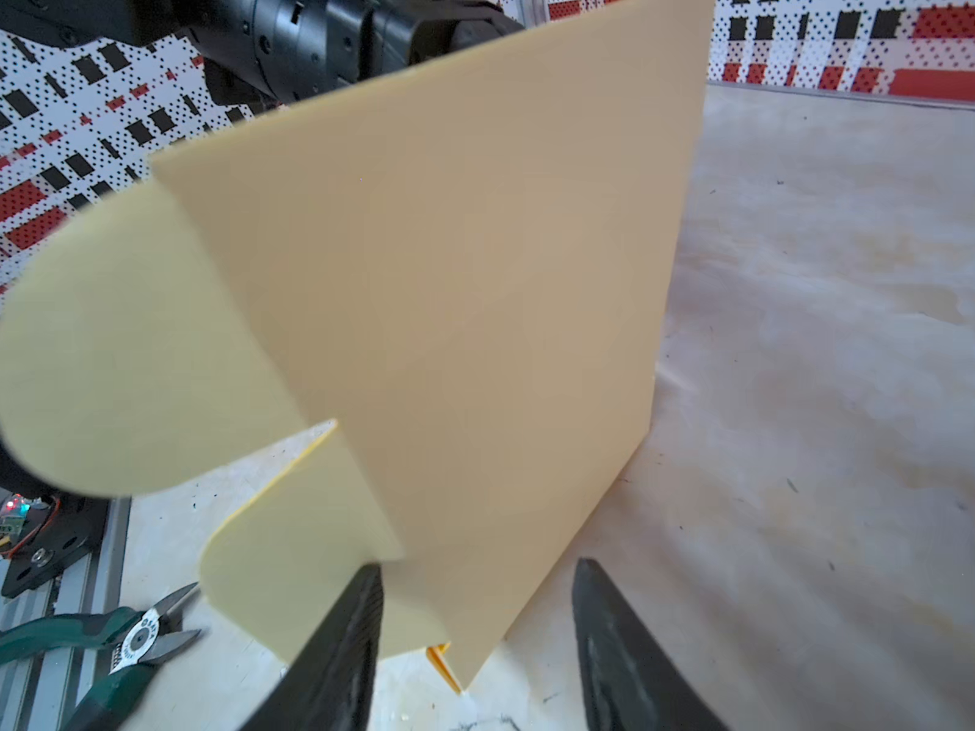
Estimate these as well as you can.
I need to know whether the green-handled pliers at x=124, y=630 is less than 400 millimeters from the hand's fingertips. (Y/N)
Y
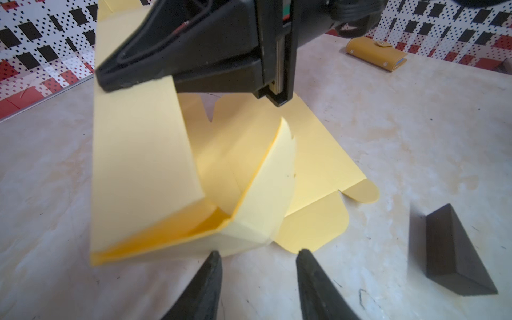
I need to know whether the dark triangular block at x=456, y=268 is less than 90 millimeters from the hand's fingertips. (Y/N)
N
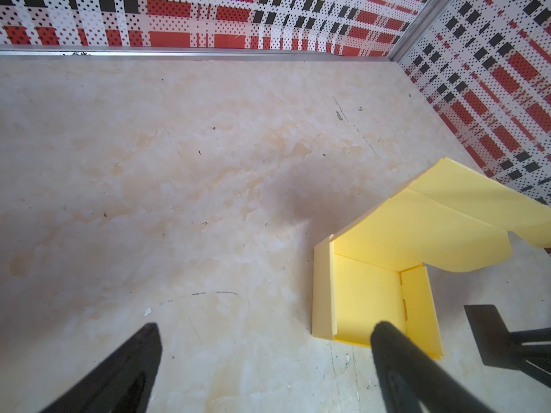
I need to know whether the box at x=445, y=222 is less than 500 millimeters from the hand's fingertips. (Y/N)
Y
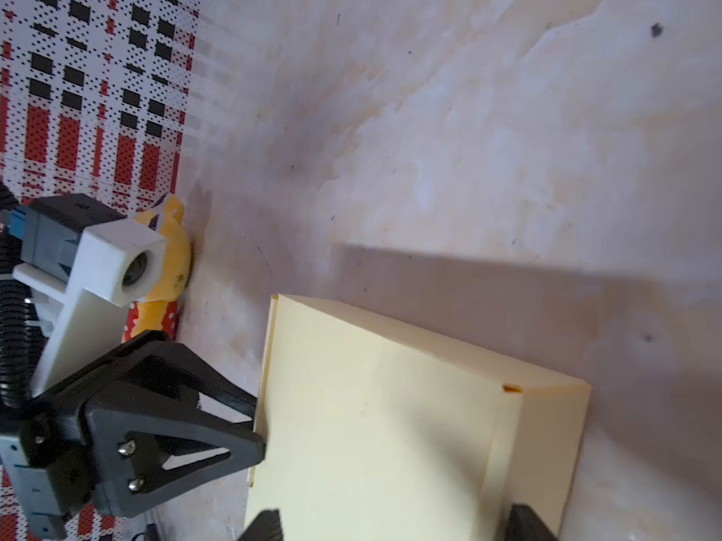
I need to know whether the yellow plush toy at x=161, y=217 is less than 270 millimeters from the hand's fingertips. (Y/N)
N
